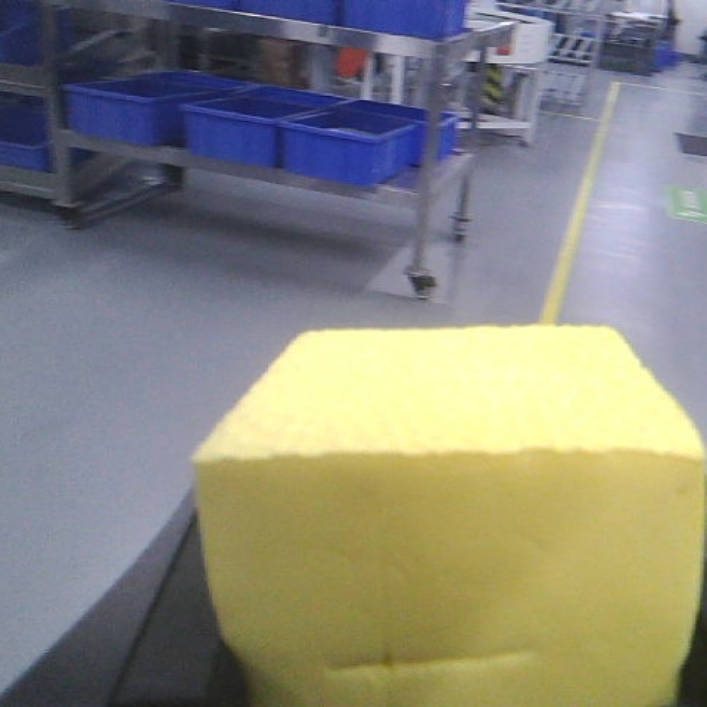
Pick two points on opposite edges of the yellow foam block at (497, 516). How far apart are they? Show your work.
Physical span ≈ 5.4 cm
Endpoints: (201, 516), (704, 516)
Span in pixels = 704 − 201 = 503 px
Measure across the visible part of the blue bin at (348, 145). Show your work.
Physical span ≈ 42.3 cm
Endpoints: (283, 134), (409, 157)
Span in pixels = √((409 − 283)² + (157 − 134)²) = 128 px
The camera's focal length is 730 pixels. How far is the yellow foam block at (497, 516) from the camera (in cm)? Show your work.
Depth = focal length × physical span ÷ span in pixels = 730 × 5.4 ÷ 503 = 7.8 cm
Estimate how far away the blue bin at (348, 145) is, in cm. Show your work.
Depth = focal length × physical span ÷ span in pixels = 730 × 42.3 ÷ 128 = 241.2 cm
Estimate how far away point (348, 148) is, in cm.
233.5
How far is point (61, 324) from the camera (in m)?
2.135
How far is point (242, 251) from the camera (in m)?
2.754
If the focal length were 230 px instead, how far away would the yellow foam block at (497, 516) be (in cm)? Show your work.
Depth = focal length × physical span ÷ span in pixels = 230 × 5.4 ÷ 503 = 2.5 cm
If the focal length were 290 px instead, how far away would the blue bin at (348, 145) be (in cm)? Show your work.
Depth = focal length × physical span ÷ span in pixels = 290 × 42.3 ÷ 128 = 95.8 cm
